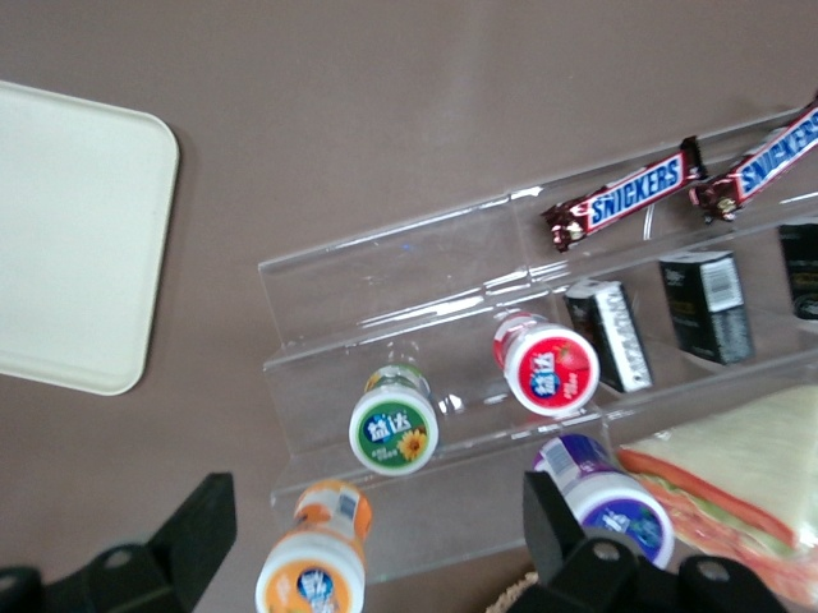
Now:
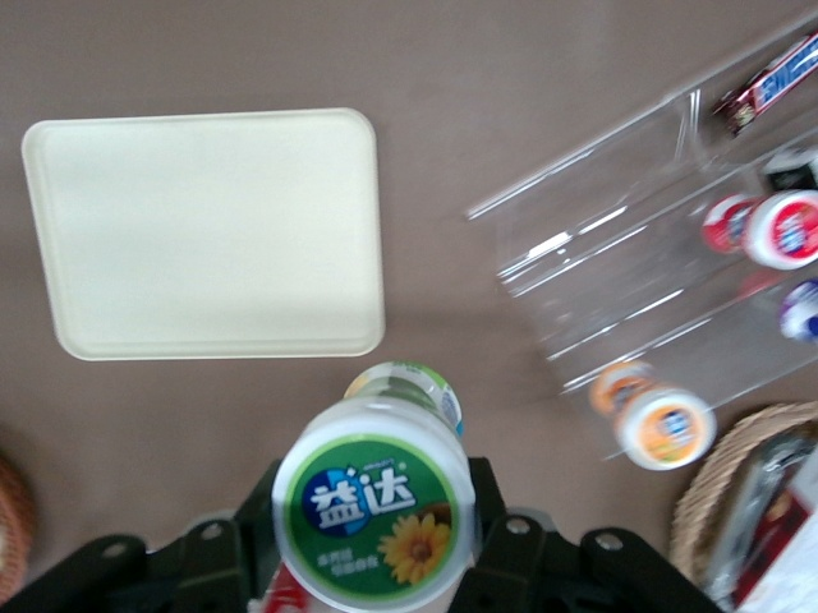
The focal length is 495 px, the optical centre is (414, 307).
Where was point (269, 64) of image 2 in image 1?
[81, 45]
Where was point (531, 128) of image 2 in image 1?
[355, 188]
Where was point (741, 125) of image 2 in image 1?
[571, 240]
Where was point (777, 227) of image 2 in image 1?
[531, 362]
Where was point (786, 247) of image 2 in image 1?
[538, 387]
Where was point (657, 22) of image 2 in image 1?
[509, 112]
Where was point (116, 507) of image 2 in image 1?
out of view
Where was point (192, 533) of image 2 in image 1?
on the gripper
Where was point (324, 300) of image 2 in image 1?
[83, 322]
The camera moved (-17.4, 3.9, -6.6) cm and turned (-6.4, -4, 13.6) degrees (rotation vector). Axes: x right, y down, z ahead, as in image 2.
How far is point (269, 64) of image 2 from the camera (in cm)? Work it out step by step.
Match in image 1: (81, 45)
Lens distortion: small
With the camera's turn undone = (81, 45) rotated by (6.4, 4, -13.6) degrees = (54, 70)
Disparity in x = 54 − 269 = -215 px
Pixels from centre = 54 − 414 = -360 px
Depth = (focal length × move right − pixels from centre × move ahead) ÷ disparity = (495 × (-17.4) − (-360) × (-6.6)) ÷ (-215) = (-8613 − 2376) ÷ (-215) = -10989 ÷ (-215) = 51.1 cm
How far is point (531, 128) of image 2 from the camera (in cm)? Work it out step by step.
Match in image 1: (355, 188)
Lens distortion: small
With the camera's turn undone = (355, 188) rotated by (6.4, 4, -13.6) degrees = (355, 143)
Disparity in x = 355 − 531 = -176 px
Pixels from centre = 355 − 414 = -59 px
Depth = (focal length × move right − pixels from centre × move ahead) ÷ disparity = (495 × (-17.4) − (-59) × (-6.6)) ÷ (-176) = (-8613 − 389.4) ÷ (-176) = -9002.4 ÷ (-176) = 51.1 cm
